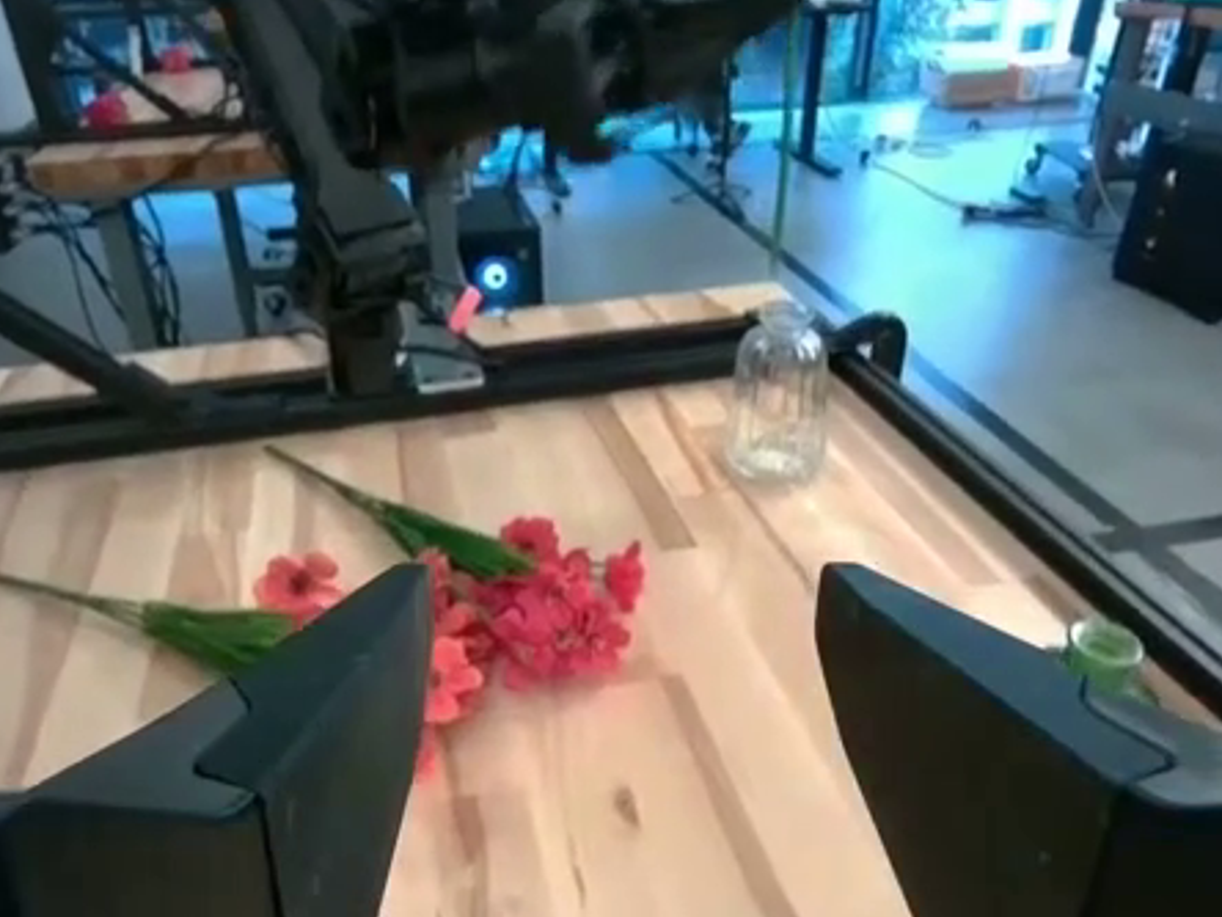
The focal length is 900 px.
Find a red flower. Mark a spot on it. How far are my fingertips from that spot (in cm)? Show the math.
Where the fingertips would meet: pixel (647, 608), depth ~ 10.9 cm
Red flower: pixel (295, 587), depth ~ 39.6 cm
Forward = object depth - fingertip depth = 39.6 - 10.9 = 28.7 cm
Right of the fingertips ~ -12.8 cm
Down from the fingertips ~ 4.0 cm
Total distance = sqrt(forward**2 + right**2 + down**2) = sqrt(28.7**2 + (-12.8)**2 + 4.0**2) = 31.7 cm
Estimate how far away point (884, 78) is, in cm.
473.7
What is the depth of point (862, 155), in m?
4.591
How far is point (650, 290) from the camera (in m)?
3.097
